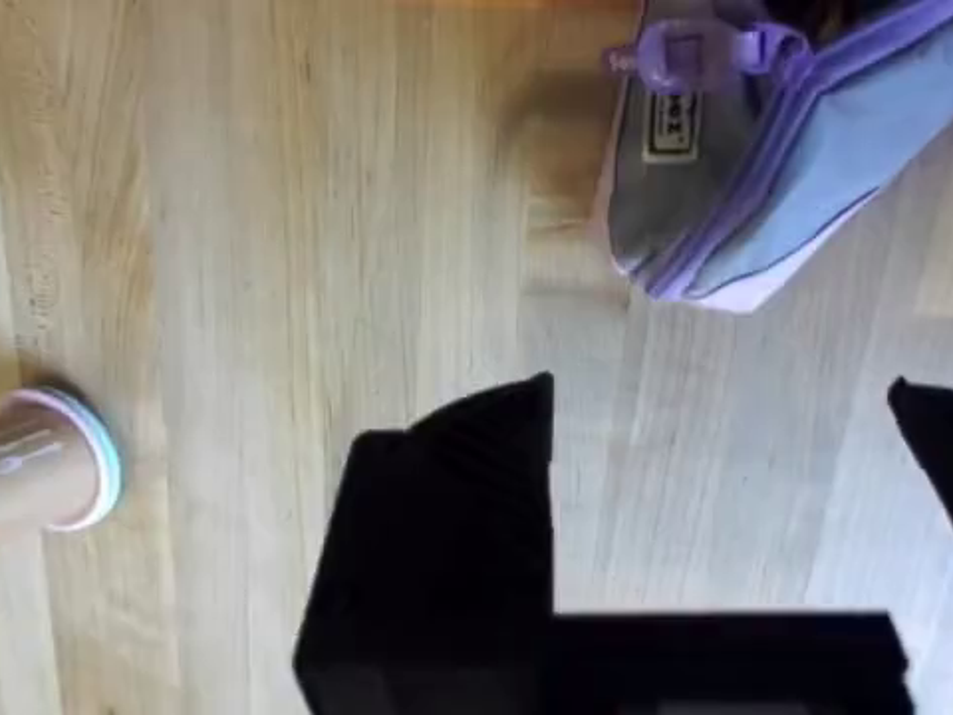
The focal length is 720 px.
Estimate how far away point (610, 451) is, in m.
0.315
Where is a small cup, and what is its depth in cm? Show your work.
Pixel: (26, 461)
Edge pixels: (0, 403), (33, 532)
Size in the image = √((33 - 0)² + (532 - 403)²) = 133 px
Physical size ≈ 7.0 cm
Distance from the camera = focal length × physical size / size in the image = 720 × 7.0 / 133 = 37.9 cm
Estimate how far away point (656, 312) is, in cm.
29.4
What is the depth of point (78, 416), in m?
0.373
